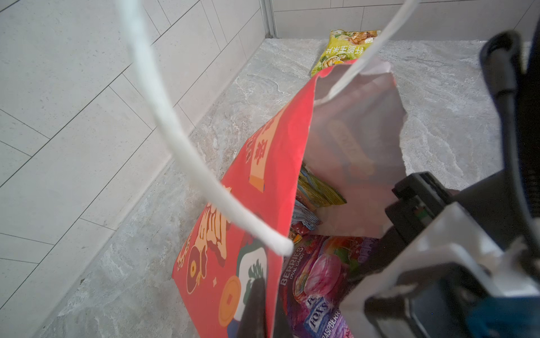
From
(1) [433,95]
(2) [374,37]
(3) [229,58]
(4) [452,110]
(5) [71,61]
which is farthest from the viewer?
(3) [229,58]

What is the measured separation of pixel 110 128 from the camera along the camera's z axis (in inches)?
16.04

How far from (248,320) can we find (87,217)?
51.7 cm

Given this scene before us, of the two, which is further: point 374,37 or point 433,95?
point 374,37

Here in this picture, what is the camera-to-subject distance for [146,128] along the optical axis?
470 mm

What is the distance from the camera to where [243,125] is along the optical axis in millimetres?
509

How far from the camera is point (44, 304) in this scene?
1.260 ft

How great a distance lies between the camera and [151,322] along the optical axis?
0.330m

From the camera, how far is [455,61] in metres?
0.431

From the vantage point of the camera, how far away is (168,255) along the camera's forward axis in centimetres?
38.3

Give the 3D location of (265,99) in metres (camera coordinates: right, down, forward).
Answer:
(0.011, -0.212, 0.538)

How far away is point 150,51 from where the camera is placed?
42.8 centimetres

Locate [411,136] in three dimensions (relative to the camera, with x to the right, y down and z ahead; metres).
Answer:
(0.296, -0.078, 0.370)

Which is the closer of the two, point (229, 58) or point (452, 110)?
point (452, 110)

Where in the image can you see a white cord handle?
(175, 131)

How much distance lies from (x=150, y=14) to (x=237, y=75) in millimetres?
276

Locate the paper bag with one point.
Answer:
(256,205)

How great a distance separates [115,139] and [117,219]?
0.185 meters

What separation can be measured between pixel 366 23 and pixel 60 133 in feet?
2.712
